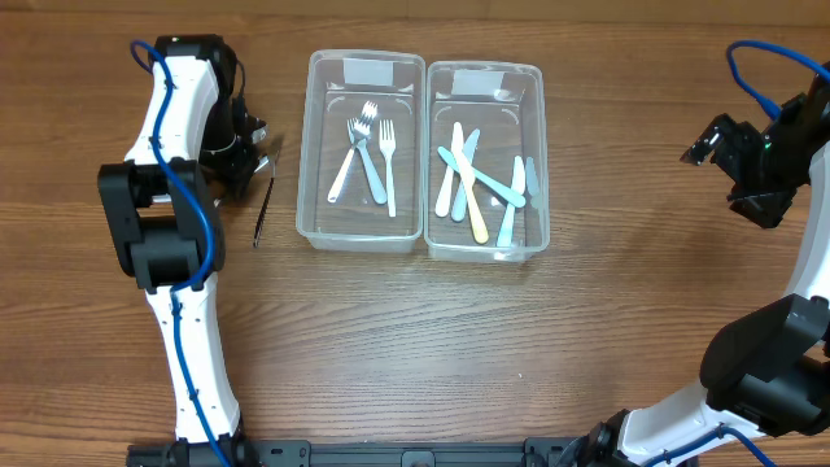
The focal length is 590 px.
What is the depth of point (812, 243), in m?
0.497
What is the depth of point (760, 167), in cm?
66.1
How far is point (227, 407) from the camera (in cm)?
68.1
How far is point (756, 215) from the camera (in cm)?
72.1
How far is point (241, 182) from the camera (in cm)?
85.1
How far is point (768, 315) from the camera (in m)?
0.463
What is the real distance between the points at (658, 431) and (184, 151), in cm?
56.1
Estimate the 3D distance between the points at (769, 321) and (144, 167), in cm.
56.4
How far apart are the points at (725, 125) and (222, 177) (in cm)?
66.2
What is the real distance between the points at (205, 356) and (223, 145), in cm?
31.1
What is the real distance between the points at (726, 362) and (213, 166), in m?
0.671
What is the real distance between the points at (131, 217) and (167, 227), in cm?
3.6
